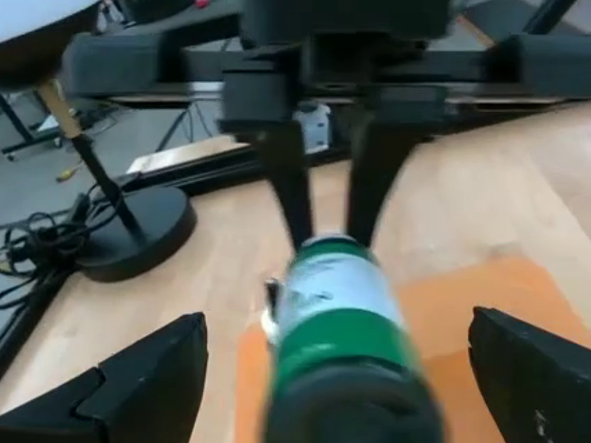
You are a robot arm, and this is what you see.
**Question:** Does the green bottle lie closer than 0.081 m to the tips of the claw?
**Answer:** Yep.

